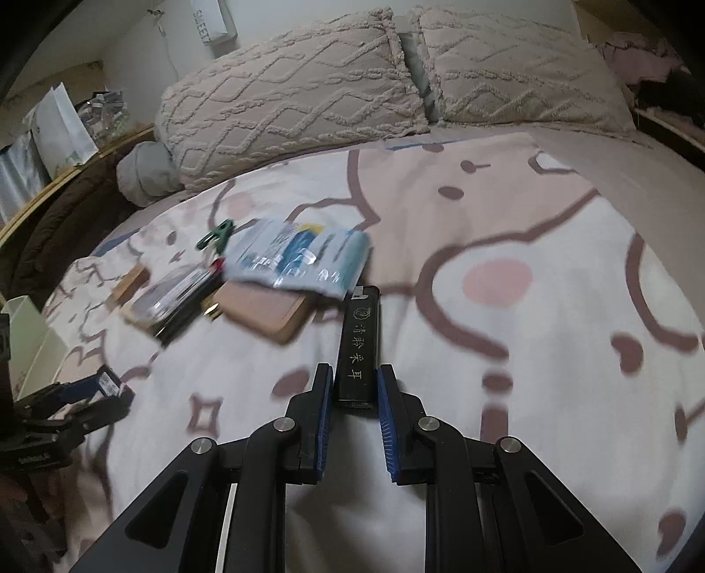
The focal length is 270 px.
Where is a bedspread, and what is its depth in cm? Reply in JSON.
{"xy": [532, 319], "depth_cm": 11.6}
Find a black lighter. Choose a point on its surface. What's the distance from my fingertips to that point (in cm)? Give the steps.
Where the fingertips would meet: pixel (357, 378), depth ~ 12.9 cm
Black lighter: pixel (358, 355), depth ~ 12.4 cm
Ahead = object depth - fingertip depth = 12.4 - 12.9 = -0.5 cm
Right of the fingertips ~ 0.1 cm
Down from the fingertips ~ -1.3 cm
Distance = sqrt(ahead**2 + right**2 + down**2) = sqrt((-0.5)**2 + 0.1**2 + (-1.3)**2) = 1.4 cm
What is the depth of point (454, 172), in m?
0.25
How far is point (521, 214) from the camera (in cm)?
17.4
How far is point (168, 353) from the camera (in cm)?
16.3
